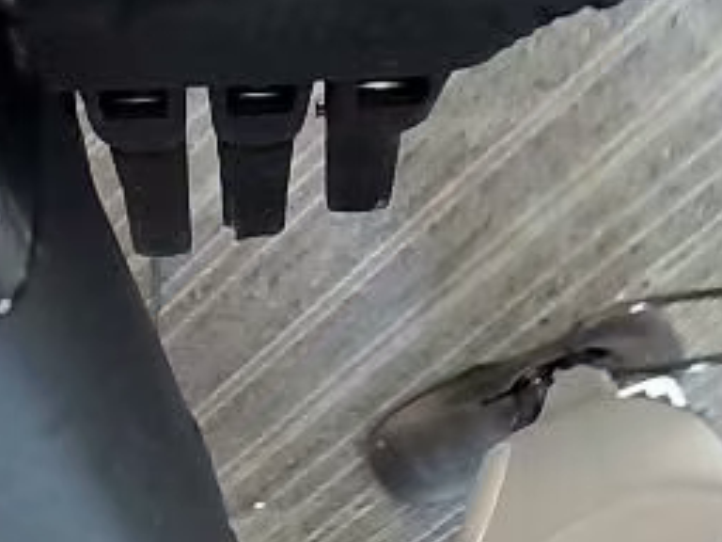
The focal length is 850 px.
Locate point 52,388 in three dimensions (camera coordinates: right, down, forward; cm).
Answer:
(-2.7, 1.0, 7.2)

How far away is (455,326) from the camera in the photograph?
60.5 cm

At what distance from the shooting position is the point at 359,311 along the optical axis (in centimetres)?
60.7

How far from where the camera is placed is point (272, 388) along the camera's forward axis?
0.614 m

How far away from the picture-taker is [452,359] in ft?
1.990

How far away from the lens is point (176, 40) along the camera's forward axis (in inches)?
2.79

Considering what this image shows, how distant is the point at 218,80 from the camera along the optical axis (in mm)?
80

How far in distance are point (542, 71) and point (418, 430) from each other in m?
0.245

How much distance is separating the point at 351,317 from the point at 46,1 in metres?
0.548

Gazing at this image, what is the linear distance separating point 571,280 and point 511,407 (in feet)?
0.300

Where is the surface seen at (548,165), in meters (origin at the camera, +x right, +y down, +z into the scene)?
(0.114, -0.067, 0.597)

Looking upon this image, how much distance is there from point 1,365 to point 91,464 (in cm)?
1.5

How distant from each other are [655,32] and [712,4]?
3.3cm

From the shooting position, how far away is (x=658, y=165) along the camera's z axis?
597 millimetres

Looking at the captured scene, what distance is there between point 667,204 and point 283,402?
27.5cm

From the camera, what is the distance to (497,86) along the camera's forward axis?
0.593m

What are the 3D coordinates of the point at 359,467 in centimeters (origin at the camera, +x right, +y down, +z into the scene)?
(-0.2, 13.9, 61.6)

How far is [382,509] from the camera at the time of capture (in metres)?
0.617
